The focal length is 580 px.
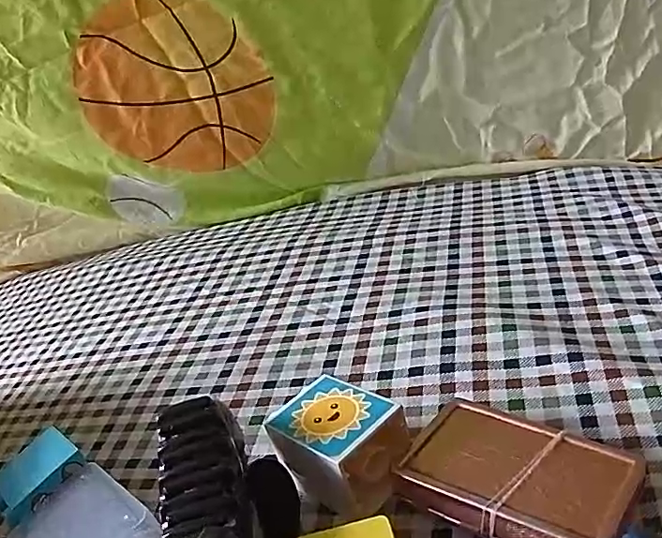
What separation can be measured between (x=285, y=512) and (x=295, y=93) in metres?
0.313

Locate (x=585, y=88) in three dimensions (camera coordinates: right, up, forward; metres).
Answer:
(0.179, 0.140, 0.381)

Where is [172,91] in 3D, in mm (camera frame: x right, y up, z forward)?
(-122, 137, 412)

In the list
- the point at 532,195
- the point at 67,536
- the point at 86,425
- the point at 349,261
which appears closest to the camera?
the point at 67,536

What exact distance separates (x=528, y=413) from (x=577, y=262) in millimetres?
127

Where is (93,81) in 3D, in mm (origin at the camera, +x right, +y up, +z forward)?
(-187, 152, 408)

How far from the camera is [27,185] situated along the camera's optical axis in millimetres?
470

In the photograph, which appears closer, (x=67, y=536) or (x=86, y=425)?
(x=67, y=536)

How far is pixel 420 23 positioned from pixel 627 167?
183 millimetres

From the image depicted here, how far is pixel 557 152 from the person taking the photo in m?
0.413

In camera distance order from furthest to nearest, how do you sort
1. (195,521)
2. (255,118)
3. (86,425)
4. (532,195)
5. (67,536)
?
(255,118)
(532,195)
(86,425)
(67,536)
(195,521)

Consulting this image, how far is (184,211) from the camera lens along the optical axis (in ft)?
1.572

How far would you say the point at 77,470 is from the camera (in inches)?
7.83

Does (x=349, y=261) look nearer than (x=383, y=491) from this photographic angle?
No

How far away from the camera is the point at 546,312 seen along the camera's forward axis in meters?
0.261

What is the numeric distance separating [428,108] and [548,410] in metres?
0.269

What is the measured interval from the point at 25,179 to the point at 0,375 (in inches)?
7.61

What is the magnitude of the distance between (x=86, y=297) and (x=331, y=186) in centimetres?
21.1

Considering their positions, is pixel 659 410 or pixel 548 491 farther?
pixel 659 410

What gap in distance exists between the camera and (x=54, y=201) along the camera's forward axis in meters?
0.481

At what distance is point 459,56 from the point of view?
385mm

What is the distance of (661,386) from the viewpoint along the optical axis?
0.631 ft

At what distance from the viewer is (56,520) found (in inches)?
6.97
